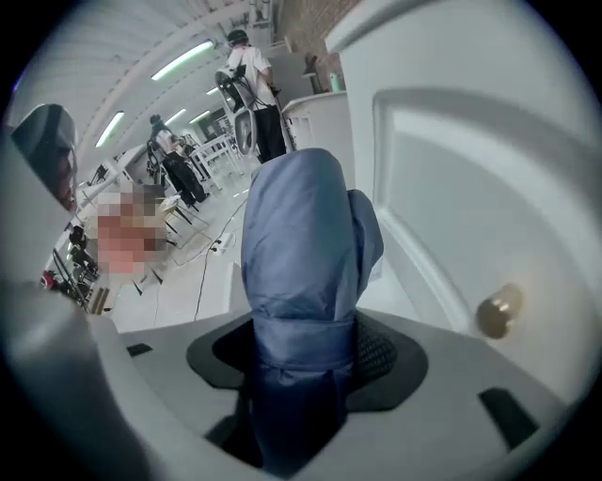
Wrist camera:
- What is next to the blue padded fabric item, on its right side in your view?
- A white panel
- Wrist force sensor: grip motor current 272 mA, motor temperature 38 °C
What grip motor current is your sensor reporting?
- The grip motor current is 272 mA.
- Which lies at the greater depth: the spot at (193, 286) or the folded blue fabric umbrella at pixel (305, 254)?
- The spot at (193, 286).
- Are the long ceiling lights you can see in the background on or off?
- The ceiling lights are on.
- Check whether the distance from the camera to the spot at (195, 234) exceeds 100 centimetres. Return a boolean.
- True
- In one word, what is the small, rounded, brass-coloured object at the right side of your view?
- Knob
